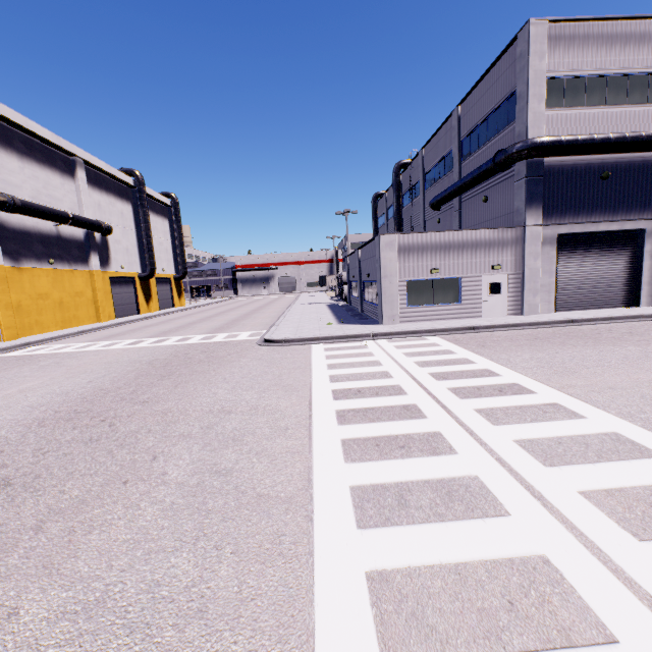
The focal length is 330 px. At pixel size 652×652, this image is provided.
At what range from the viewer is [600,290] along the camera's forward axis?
18.9 meters

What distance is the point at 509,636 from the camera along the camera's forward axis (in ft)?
8.68

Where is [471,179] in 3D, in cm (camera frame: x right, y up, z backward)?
(946, 953, -2125)

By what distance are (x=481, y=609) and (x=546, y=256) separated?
19.9 m

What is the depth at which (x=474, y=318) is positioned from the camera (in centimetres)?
1852

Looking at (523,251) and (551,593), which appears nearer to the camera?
(551,593)

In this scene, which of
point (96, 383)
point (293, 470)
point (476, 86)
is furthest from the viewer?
point (476, 86)

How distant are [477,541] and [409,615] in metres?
1.21

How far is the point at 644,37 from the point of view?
16891mm

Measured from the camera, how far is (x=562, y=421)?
6.23m

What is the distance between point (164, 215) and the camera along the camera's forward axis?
47.7 m

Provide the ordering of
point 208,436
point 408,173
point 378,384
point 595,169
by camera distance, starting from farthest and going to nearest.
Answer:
1. point 408,173
2. point 595,169
3. point 378,384
4. point 208,436

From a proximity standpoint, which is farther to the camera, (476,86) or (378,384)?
(476,86)

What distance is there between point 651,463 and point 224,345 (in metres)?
15.3

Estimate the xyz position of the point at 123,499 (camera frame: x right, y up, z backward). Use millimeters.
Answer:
(-2920, -2508, -4707)

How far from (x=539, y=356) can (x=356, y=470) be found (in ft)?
29.3

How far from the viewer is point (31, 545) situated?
12.9 ft

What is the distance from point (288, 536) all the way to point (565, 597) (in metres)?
2.75

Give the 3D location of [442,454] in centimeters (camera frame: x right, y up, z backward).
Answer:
(191, -211, -534)

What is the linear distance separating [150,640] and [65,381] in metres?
11.6

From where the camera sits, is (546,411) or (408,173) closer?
(546,411)

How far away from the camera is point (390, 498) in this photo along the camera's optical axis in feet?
14.3

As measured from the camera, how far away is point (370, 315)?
902 inches
